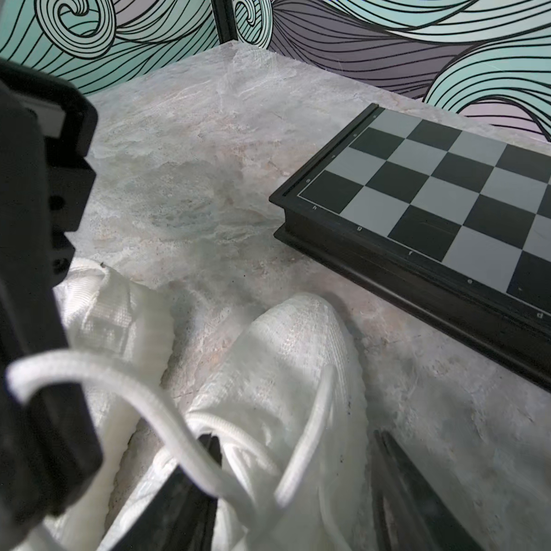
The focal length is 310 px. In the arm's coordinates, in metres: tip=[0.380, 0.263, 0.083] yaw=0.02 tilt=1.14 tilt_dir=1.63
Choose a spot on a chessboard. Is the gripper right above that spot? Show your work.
Chessboard: pixel (533, 251)
Going straight down, the gripper lands at: (298, 469)
Gap right in the picture ≈ 0.141 m
Gap up in the picture ≈ 0.106 m
Picture right, in the arm's axes = (cos(yaw), sin(yaw)) = (cos(0.02), sin(0.02)) = (1.000, 0.020)
Picture up, in the arm's axes = (-sin(yaw), cos(yaw)) = (-0.020, 1.000)
Move = gap right · picture right + gap up · picture up = 0.141 · (1.000, 0.020) + 0.106 · (-0.020, 1.000) = (0.139, 0.109) m
Target = tip + move = (0.380, 0.263) + (0.139, 0.109) = (0.519, 0.372) m
Length of the move = √(0.139² + 0.109²) = 0.177 m
Lined up (within 0.02 m)? 0.177 ≥ 0.02, so no
